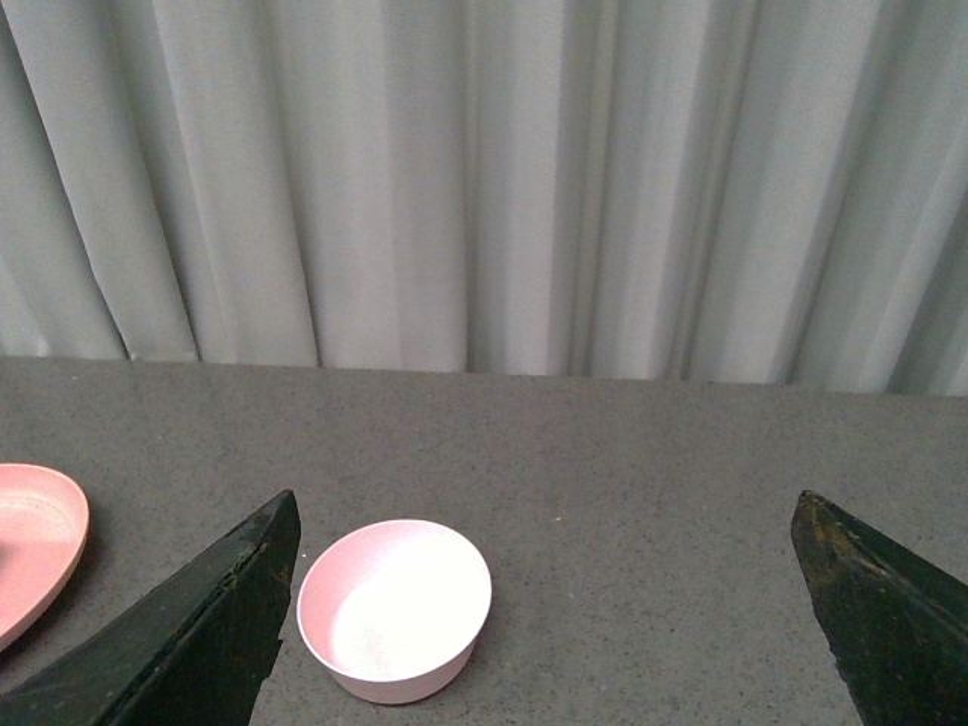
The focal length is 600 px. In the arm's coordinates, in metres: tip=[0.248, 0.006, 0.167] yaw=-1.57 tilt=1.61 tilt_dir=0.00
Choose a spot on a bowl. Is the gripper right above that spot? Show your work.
Bowl: at (395, 607)
Spot straight below the gripper: below the image
Offset right in the image ≈ -0.076 m
Offset up in the image ≈ 0.218 m
Image right, in the arm's axes = (cos(yaw), sin(yaw)) = (cos(-1.57), sin(-1.57)) = (0.001, -1.000)
Image up, in the arm's axes = (-sin(yaw), cos(yaw)) = (1.000, 0.001)
Move = offset right × image right + offset up × image up = -0.076 × (0.001, -1.000) + 0.218 × (1.000, 0.001) = (0.218, 0.076) m
Goal = tip + move = (0.248, 0.006) + (0.218, 0.076) = (0.466, 0.082) m
Length of the move = √(0.218² + 0.076²) = 0.231 m
Lined up (within 0.02 m)? 0.231 ≥ 0.02, so no
